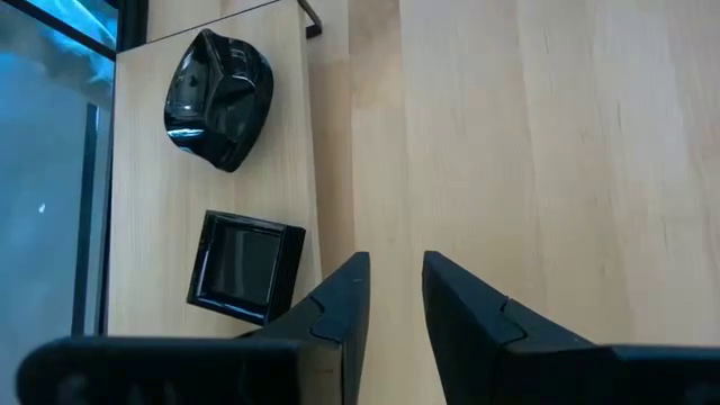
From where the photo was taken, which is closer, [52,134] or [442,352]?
[442,352]

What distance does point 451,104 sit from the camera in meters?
0.288

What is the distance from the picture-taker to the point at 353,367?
68mm

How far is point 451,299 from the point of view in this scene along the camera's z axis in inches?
3.02

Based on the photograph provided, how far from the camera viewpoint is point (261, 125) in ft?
0.857

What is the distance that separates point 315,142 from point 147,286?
0.185 metres

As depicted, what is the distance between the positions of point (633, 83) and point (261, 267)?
0.936 feet

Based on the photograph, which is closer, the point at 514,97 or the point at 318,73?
the point at 514,97

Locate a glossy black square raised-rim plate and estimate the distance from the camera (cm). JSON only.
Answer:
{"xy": [244, 261], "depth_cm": 24.5}

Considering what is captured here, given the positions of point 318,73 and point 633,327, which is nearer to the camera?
point 633,327

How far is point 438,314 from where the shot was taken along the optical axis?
86 mm

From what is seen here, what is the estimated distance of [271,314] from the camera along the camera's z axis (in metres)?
0.231

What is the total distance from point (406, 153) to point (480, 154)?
0.187ft

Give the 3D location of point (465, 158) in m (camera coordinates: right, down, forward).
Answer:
(0.077, -0.036, 0.276)

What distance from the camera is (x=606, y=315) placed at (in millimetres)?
224

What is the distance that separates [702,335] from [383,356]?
192 mm

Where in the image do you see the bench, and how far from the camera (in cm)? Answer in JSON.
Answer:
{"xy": [540, 135], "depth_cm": 26.1}

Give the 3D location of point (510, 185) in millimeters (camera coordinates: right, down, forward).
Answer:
(106, -15, 261)

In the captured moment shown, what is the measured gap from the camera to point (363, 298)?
78 mm
